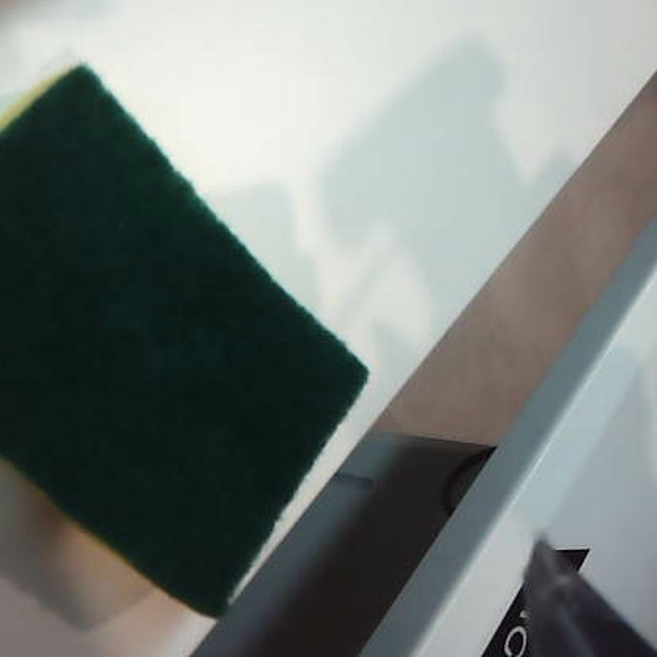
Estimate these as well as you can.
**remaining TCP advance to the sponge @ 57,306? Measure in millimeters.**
50 mm

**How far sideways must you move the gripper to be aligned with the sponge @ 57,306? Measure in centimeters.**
4.0 cm to the left

